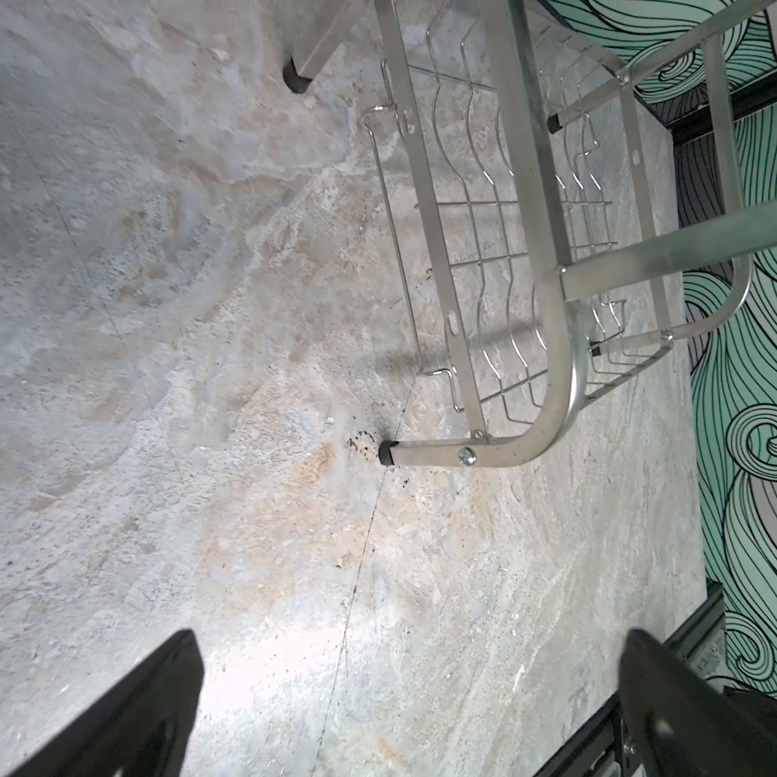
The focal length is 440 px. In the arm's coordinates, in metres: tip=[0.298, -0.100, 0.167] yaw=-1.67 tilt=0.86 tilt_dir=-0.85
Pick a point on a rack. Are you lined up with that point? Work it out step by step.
Rack: at (507, 92)
Spot straight below the gripper: (205, 541)
Offset right in the image ≈ 0.061 m
Offset up in the image ≈ 0.165 m
Image right, in the arm's axes = (cos(yaw), sin(yaw)) = (cos(-1.67), sin(-1.67)) = (-0.099, -0.995)
Image up, in the arm's axes = (-sin(yaw), cos(yaw)) = (0.995, -0.099)
Move = offset right × image right + offset up × image up = 0.061 × (-0.099, -0.995) + 0.165 × (0.995, -0.099) = (0.158, -0.077) m
Goal = tip + move = (0.298, -0.100) + (0.158, -0.077) = (0.456, -0.177) m
Distance to move = √(0.158² + (-0.077)²) = 0.176 m
Lined up (within 0.02 m)? 0.176 ≥ 0.02, so no
